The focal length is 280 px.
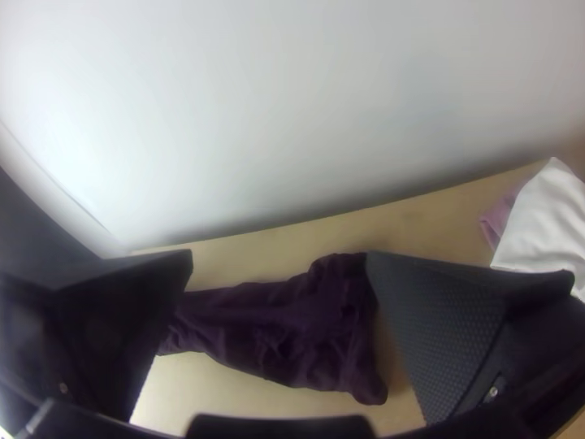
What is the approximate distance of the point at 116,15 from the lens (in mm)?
358

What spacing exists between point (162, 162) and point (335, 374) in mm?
643

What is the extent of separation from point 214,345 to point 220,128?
1.456ft

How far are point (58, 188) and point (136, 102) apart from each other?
2.756ft

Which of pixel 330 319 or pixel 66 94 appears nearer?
pixel 330 319

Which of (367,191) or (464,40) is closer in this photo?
(464,40)

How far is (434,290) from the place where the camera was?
6.6 centimetres

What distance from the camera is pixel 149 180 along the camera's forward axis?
29.59 inches

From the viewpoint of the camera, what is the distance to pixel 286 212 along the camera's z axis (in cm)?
75.5

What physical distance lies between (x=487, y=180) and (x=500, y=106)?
0.162m

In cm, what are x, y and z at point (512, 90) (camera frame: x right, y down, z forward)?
(43.7, -23.3, 37.5)

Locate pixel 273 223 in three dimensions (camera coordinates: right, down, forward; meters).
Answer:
(-0.055, 0.011, 0.802)

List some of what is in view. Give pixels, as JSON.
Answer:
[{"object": "white cloth", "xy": [562, 232]}]

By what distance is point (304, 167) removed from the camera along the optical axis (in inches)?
24.26

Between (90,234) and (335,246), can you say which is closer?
(335,246)

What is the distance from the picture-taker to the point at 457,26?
0.316 m

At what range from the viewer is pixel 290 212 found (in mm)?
751

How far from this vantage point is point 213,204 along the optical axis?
2.572ft
